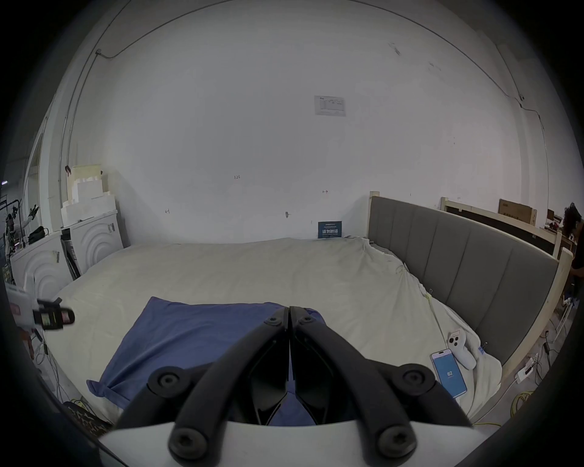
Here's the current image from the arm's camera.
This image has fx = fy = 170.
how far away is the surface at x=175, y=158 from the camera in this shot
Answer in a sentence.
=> The z-distance from the camera to the surface at x=175, y=158 is 106.2 cm.
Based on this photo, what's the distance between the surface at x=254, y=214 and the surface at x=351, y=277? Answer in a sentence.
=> The vector from the surface at x=254, y=214 to the surface at x=351, y=277 has a length of 81.0 cm.
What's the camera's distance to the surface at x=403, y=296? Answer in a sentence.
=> The z-distance from the camera to the surface at x=403, y=296 is 51.0 cm.
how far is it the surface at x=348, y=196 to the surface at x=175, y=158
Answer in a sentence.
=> The estimated distance from the surface at x=175, y=158 to the surface at x=348, y=196 is 136.1 cm.
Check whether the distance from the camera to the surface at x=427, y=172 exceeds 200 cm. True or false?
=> False
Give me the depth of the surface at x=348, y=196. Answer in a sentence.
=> The surface at x=348, y=196 has a depth from the camera of 119.7 cm.
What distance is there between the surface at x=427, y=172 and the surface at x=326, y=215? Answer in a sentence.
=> The vector from the surface at x=427, y=172 to the surface at x=326, y=215 has a length of 100.7 cm.
